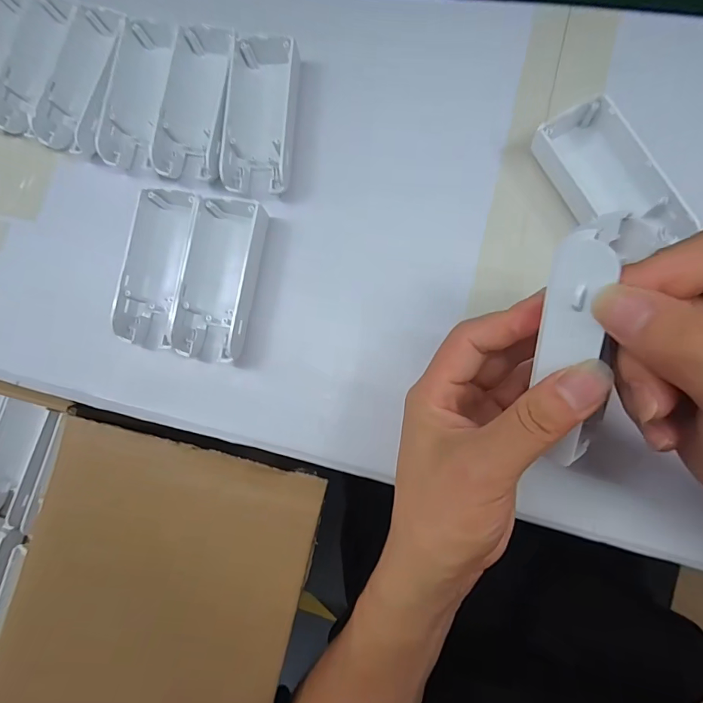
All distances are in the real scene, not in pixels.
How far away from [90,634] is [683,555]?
0.382 metres

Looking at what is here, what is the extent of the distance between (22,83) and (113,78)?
0.331 ft

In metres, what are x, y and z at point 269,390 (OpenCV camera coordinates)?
(-0.057, 0.027, 0.300)

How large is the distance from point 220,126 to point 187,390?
0.607 feet

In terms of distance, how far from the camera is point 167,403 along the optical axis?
303mm

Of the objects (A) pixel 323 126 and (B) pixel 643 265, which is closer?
(B) pixel 643 265

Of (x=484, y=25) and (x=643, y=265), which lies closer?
(x=643, y=265)

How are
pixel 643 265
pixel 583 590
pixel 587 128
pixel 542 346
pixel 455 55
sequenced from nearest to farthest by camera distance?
pixel 643 265 → pixel 542 346 → pixel 587 128 → pixel 455 55 → pixel 583 590

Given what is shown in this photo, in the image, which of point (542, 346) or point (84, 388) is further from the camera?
point (84, 388)

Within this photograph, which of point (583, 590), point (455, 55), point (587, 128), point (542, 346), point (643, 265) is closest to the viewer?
point (643, 265)

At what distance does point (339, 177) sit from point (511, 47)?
146 mm

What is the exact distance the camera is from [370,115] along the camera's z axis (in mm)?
315

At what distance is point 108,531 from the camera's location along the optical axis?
0.968 ft

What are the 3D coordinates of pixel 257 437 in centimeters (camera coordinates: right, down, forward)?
(-6.5, 5.9, 29.6)

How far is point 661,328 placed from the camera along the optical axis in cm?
14.0

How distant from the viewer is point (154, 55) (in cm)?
34.6

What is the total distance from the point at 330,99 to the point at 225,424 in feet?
0.812

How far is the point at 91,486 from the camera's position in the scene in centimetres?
29.5

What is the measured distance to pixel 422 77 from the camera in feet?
1.028

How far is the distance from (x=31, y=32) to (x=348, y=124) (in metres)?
0.270

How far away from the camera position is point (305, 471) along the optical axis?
11.76 inches

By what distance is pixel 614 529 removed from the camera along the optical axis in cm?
26.2

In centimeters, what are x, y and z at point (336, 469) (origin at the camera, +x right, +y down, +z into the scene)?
(-1.0, 7.9, 29.0)
